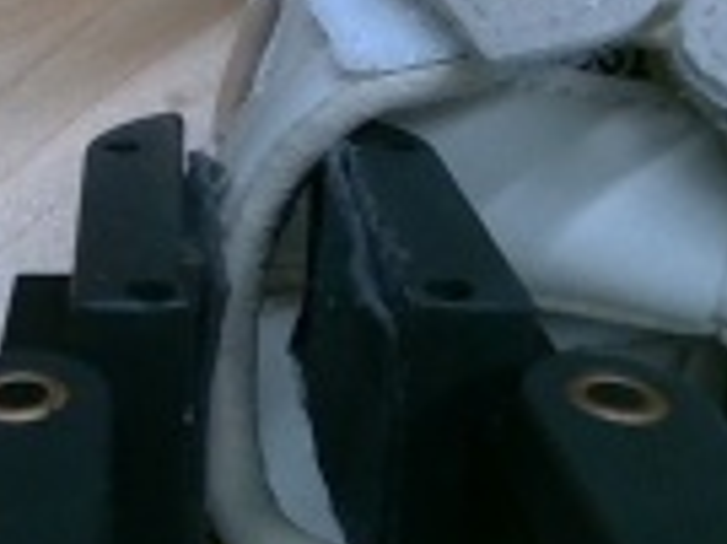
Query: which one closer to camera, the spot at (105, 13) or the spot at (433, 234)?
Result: The spot at (433, 234)
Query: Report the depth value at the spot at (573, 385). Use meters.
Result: 0.077 meters
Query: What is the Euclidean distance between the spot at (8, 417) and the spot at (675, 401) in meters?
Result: 0.040 meters
